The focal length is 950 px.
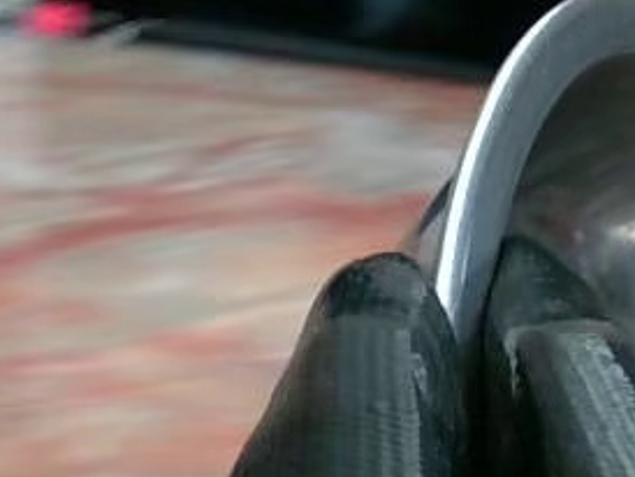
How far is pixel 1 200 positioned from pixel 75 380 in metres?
0.177

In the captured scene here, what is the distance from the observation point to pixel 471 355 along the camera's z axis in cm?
8.2

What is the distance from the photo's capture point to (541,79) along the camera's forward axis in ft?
0.338

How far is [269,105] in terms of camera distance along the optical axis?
832 mm

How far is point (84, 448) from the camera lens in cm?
32.0

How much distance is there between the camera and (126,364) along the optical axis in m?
0.371

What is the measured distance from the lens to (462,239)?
0.088m

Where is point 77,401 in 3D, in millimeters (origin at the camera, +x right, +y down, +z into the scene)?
(-86, 59, 344)

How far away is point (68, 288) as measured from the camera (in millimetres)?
422

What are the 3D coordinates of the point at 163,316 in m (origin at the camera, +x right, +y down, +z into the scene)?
(-0.066, 0.034, 0.409)

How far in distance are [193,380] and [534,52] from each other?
0.284m

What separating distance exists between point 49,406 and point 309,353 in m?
0.288

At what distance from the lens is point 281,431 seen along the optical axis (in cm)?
6.4

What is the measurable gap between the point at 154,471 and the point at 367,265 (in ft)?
0.817

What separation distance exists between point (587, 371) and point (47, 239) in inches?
16.68

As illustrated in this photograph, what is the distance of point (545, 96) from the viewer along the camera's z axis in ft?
0.339

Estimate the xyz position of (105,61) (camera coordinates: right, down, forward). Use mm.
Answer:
(-199, -167, 890)

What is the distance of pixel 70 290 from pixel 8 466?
0.410 ft
